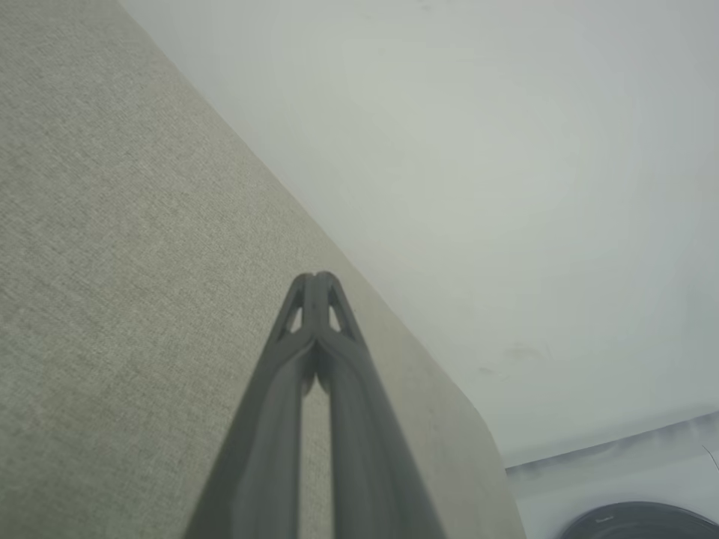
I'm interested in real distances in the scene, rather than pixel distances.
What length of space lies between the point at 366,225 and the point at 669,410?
984 millimetres

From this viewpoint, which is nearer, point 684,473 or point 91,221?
point 91,221

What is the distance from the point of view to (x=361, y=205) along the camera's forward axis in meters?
0.633

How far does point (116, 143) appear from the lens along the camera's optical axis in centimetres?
21.4

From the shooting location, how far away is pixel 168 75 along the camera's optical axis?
1.028ft

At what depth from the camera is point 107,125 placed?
0.704 feet

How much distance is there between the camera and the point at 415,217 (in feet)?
2.133

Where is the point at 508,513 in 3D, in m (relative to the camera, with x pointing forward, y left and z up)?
(0.506, -0.198, -0.328)

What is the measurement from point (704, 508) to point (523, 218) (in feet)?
2.856

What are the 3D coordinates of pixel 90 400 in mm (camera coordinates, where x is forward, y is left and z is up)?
(143, 112, -55)

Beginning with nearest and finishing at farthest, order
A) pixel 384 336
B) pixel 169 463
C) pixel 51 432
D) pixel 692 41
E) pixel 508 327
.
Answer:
pixel 51 432
pixel 169 463
pixel 384 336
pixel 692 41
pixel 508 327

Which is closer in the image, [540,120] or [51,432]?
[51,432]

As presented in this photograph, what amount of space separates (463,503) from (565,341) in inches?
22.50

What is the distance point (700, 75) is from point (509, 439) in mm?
942

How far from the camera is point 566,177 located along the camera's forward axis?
0.614 m

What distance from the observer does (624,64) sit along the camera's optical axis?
0.515 meters

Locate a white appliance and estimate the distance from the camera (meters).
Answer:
(682,479), 0.932 meters

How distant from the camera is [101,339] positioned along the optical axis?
0.156 m
